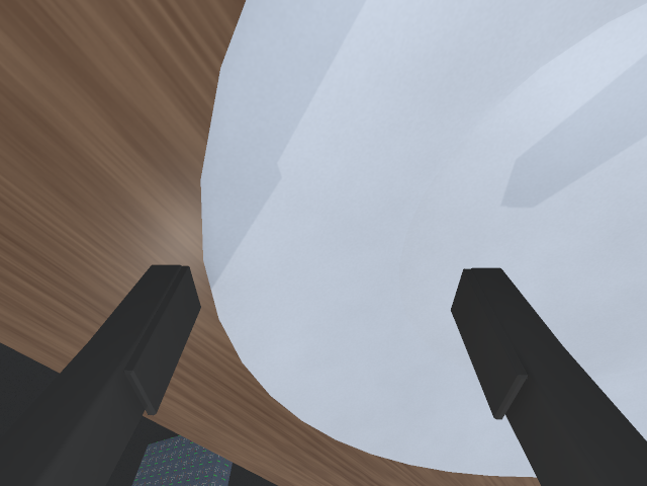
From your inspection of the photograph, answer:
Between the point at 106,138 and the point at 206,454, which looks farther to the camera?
the point at 206,454

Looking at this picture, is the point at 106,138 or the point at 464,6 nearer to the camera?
the point at 464,6

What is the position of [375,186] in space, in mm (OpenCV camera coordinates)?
(13, -14, 84)

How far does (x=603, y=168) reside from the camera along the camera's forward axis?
0.279 ft

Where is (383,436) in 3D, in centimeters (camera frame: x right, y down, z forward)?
(2.7, 8.5, 14.7)

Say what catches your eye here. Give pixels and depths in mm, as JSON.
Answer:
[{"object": "plate", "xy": [487, 173], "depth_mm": 86}]

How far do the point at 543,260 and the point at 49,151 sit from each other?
0.145 metres

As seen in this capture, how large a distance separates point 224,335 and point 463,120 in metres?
0.115

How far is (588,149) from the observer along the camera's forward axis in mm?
82

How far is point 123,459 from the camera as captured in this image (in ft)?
6.899

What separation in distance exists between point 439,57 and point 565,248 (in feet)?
0.238

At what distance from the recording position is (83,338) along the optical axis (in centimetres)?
14.1

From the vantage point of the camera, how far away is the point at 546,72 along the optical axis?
72mm

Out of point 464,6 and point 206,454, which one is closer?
point 464,6

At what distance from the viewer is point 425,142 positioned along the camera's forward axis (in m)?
0.079

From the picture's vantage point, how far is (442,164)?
0.085m

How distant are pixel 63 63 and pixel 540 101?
10.8 cm

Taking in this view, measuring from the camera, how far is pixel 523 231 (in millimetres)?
97
